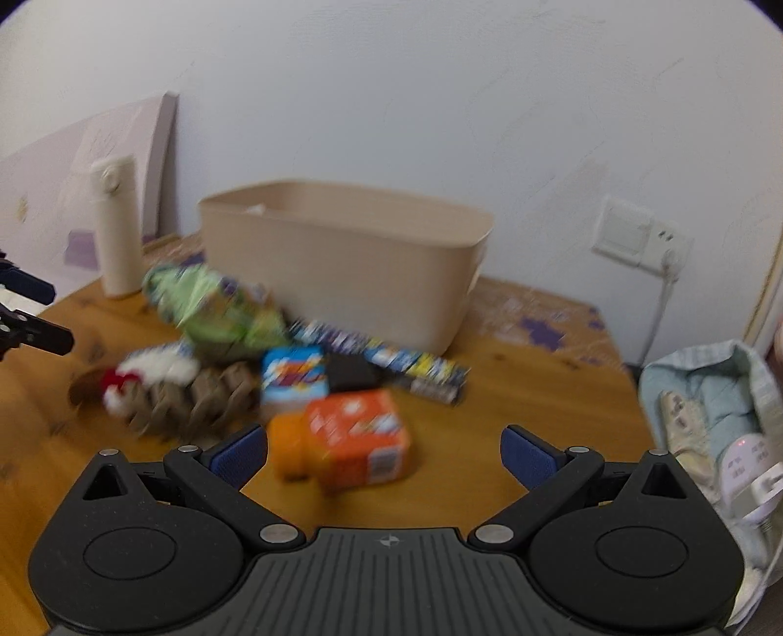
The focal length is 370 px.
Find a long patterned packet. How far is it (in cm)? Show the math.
Location: (392, 362)
Endpoints: (289, 331), (462, 386)
Size in the image = sqrt((462 - 289)^2 + (386 - 331)^2) = 182 px
True size ≈ 15.5 cm
Distance from the camera = focal length * true size / size in the image = 370 * 15.5 / 182 = 31.5 cm
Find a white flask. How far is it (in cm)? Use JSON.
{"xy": [118, 230], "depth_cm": 33.1}
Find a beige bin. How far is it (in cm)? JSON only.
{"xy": [343, 260], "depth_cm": 28.1}
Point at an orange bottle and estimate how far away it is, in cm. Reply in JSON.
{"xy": [343, 436], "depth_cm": 20.0}
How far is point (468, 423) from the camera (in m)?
0.27
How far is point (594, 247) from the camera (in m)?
0.49
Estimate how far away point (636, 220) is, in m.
0.44
